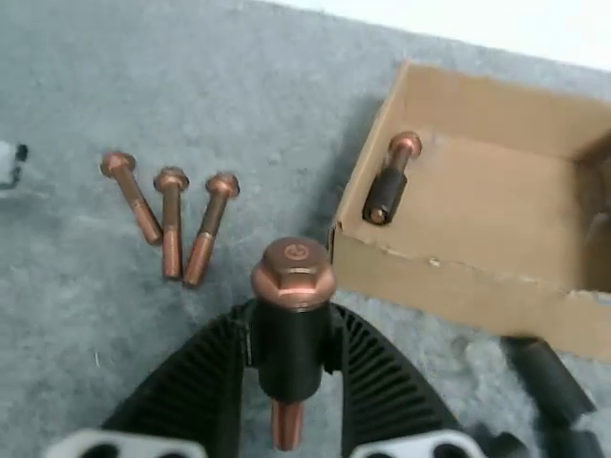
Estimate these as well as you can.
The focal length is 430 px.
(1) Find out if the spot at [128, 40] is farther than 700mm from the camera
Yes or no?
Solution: No.
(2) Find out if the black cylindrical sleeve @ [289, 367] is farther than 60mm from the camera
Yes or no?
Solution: Yes.
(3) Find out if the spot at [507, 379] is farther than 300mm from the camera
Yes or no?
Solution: No.
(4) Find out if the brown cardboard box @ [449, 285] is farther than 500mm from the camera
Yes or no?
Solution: No.
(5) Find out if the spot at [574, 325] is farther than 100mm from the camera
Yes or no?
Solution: Yes.
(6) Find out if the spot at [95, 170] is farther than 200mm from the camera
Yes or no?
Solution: Yes.
